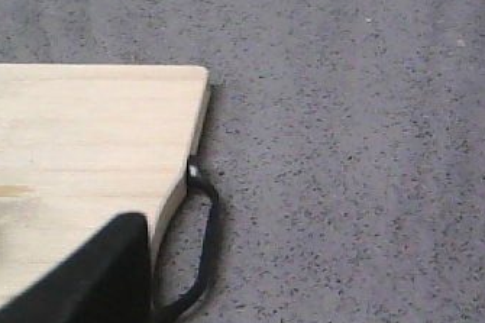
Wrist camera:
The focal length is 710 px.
Determine the left-right offset of the black strap at column 213, row 239 from the fingertips. [m] A rough figure will do. left: 0.06 m
would 0.4 m of forward travel leave the gripper short of the black strap at column 213, row 239 no
How far is it, along the gripper's heading, from the fingertips to the wooden board at column 55, row 147, in m? A rough figure will do. 0.25 m
How far must the arm move sideways so the gripper is aligned with the wooden board at column 55, row 147, in m? A rough figure will do. left: 0.16 m
